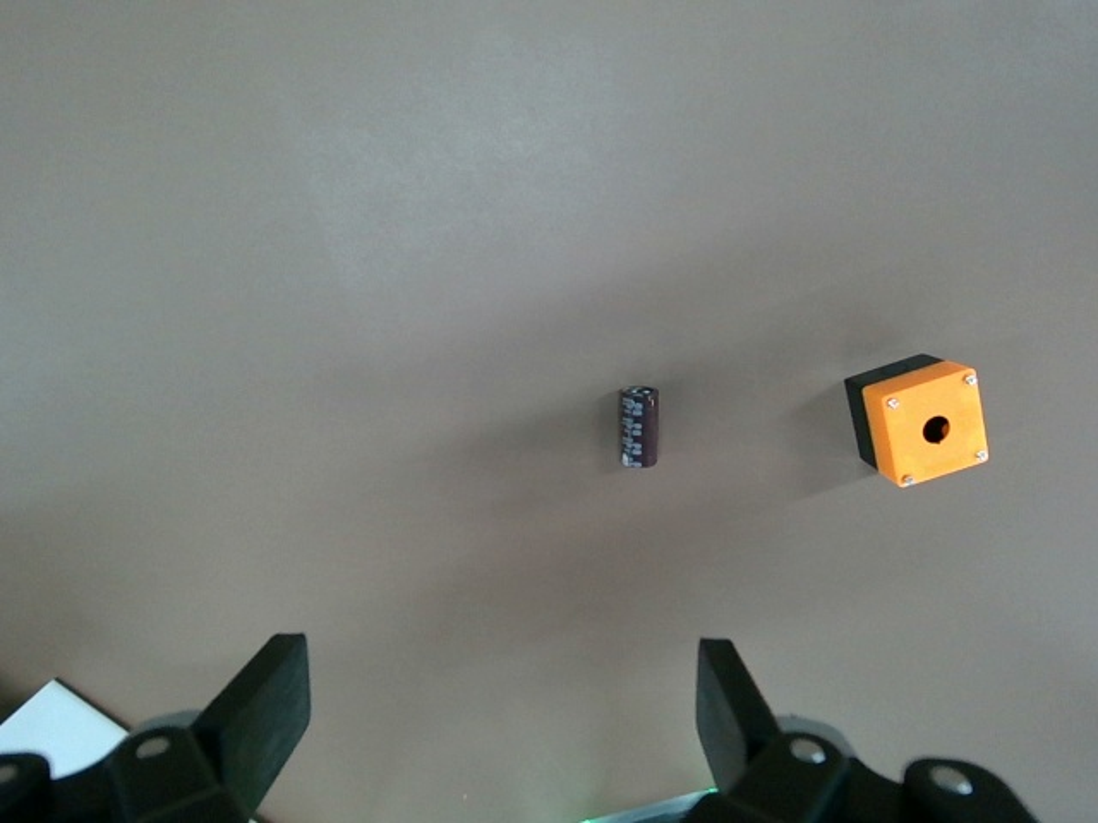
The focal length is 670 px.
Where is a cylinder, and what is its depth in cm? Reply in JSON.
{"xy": [640, 427], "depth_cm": 52.7}
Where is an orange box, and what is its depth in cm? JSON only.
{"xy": [922, 424], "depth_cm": 49.5}
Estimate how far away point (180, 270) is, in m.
0.508
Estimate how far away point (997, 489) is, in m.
0.584
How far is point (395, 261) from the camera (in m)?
0.512
